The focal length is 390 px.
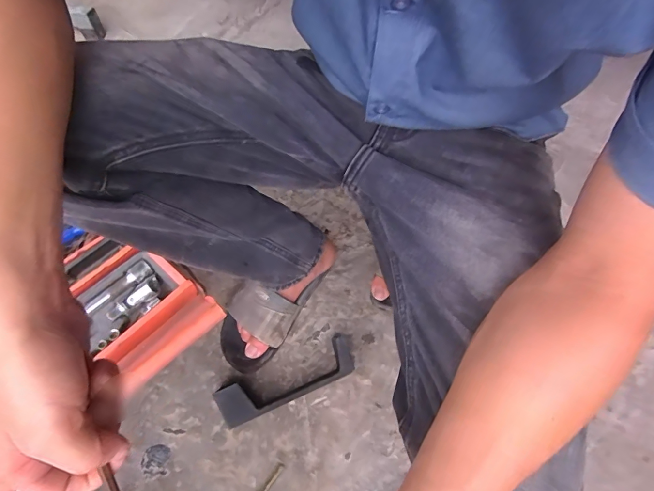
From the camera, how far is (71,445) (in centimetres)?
19.9

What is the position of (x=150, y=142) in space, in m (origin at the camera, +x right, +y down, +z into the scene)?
(-0.151, -0.088, 0.329)

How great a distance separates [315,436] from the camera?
551mm

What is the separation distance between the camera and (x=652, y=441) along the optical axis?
548 mm

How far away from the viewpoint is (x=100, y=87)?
0.981 feet

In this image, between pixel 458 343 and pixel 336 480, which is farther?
pixel 336 480

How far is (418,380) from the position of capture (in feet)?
1.131

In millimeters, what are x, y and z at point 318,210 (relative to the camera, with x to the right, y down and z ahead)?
(-18, -70, 781)

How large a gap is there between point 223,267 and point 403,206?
25.5 cm

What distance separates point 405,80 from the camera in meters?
0.287

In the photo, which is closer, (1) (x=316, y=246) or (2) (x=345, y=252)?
(1) (x=316, y=246)

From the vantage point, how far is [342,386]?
59.3 cm

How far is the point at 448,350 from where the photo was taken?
33.0 centimetres

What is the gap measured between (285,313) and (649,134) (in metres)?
0.483

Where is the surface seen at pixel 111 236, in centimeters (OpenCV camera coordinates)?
(-21.9, -0.9, 39.1)

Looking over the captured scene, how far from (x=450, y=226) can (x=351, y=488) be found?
38.6cm

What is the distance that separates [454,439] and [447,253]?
0.519 feet

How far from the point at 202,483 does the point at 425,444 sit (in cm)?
39.2

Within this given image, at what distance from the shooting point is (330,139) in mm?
379

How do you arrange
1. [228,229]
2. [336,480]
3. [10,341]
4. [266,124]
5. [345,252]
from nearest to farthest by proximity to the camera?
[10,341], [266,124], [228,229], [336,480], [345,252]

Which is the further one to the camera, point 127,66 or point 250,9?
point 250,9

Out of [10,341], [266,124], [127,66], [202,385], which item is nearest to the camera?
[10,341]

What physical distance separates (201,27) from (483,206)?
3.683 ft
